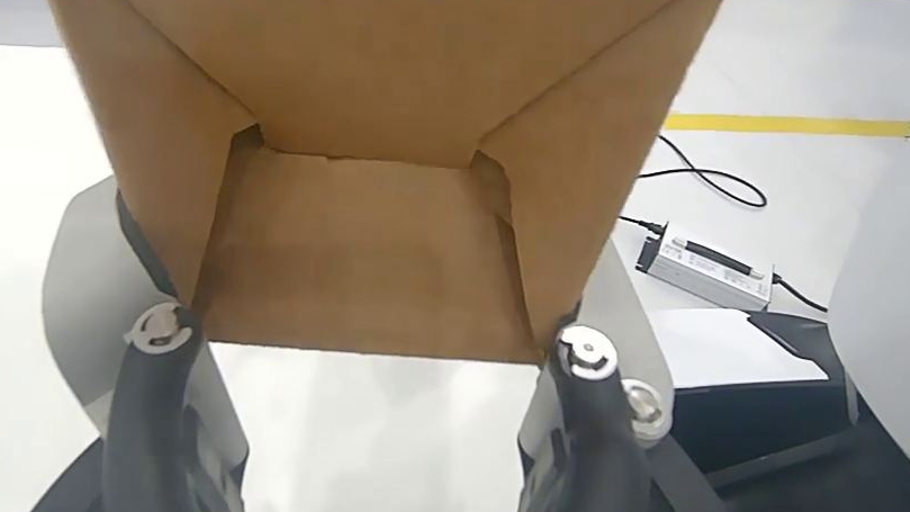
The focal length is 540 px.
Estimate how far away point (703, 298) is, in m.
1.206
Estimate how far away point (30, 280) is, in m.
0.375
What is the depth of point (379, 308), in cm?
10.6
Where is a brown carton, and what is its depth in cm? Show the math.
Position in the image: (381, 73)
Edges: (77, 67), (669, 107)
Span in the image = √((669 − 77)² + (107 − 67)²) = 593 px
Physical span ≈ 8.3 cm
Depth = focal length × physical span / span in the image = 540 × 8.3 / 593 = 7.6 cm
